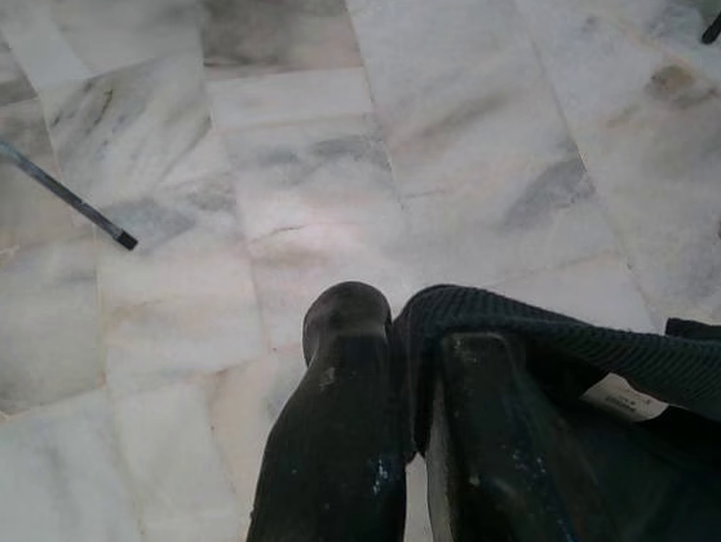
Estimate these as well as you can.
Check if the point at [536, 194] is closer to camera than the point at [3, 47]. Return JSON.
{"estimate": true}

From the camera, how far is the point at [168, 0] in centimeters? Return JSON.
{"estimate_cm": 106.2}

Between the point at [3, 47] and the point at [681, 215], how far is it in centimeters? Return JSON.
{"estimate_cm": 130.1}

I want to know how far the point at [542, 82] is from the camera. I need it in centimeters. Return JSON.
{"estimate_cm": 93.3}

